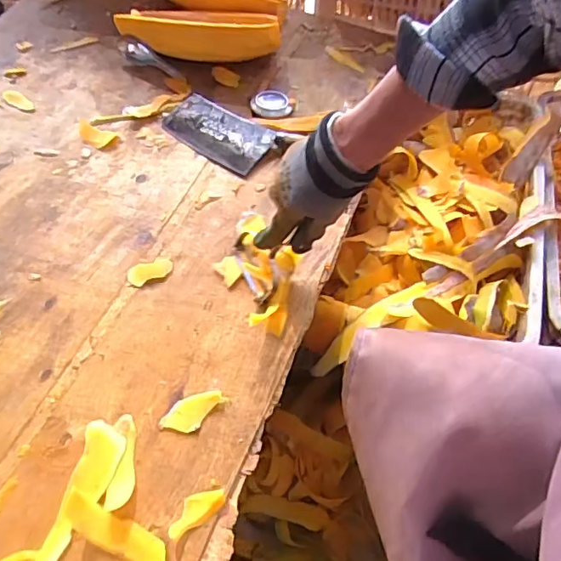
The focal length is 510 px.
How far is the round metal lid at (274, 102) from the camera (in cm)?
76.3
